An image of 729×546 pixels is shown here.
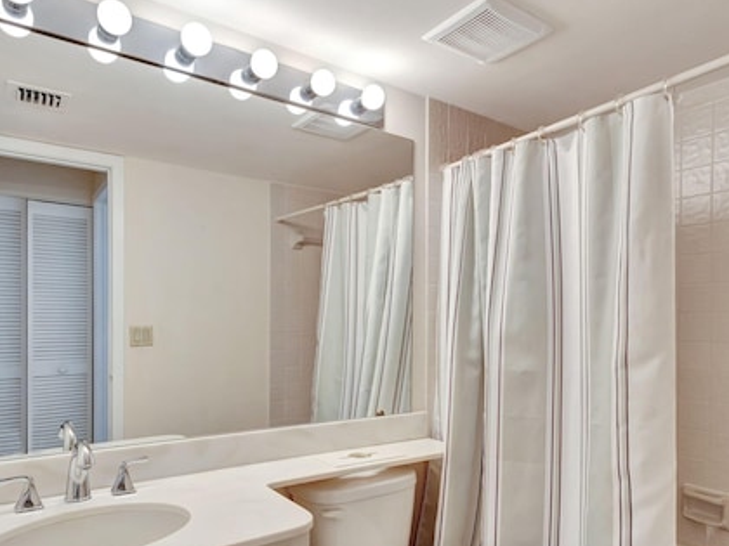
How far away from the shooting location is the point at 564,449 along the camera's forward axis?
1515 mm

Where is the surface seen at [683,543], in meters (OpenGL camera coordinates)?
(1.21, -1.03, -1.82)

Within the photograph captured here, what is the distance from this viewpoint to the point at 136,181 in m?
1.56

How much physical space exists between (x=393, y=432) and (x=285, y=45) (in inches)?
59.0

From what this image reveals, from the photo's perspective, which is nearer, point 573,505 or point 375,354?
point 573,505

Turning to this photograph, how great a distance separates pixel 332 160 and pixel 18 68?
38.8 inches

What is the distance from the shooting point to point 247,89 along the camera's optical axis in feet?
5.78

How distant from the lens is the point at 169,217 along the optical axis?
1602 millimetres

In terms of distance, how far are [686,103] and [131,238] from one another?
214 cm

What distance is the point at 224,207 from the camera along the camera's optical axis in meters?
1.70

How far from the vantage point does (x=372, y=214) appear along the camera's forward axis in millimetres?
2052

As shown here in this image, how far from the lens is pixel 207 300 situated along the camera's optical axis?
165 cm

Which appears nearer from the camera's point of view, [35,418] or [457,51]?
[35,418]

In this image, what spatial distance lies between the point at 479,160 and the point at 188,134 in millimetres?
1005

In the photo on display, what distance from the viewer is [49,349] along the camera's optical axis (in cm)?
140

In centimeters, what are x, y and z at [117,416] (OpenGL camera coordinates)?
(-72, -42, -146)

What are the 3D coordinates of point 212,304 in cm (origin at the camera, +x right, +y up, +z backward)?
(-50, -11, -166)

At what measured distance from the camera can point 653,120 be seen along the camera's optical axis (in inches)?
52.7

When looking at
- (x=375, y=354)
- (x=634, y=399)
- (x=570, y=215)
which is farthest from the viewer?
(x=375, y=354)

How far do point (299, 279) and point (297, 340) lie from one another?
0.22 m

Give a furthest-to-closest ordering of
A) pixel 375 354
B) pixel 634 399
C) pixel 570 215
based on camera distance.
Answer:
1. pixel 375 354
2. pixel 570 215
3. pixel 634 399

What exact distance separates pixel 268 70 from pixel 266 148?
252 millimetres
